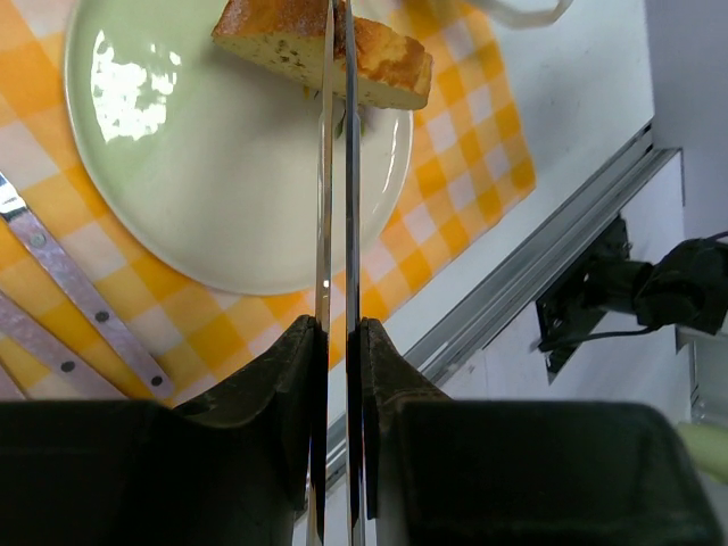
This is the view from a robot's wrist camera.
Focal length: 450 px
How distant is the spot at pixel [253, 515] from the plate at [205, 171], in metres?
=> Around 0.212 m
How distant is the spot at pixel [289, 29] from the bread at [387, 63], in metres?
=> Around 0.046 m
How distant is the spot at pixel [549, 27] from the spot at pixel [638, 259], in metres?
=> Around 0.357 m
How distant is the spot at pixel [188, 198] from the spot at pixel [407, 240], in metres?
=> Around 0.164 m
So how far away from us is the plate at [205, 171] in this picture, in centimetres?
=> Around 24.3 cm
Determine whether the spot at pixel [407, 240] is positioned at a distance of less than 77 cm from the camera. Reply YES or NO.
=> YES
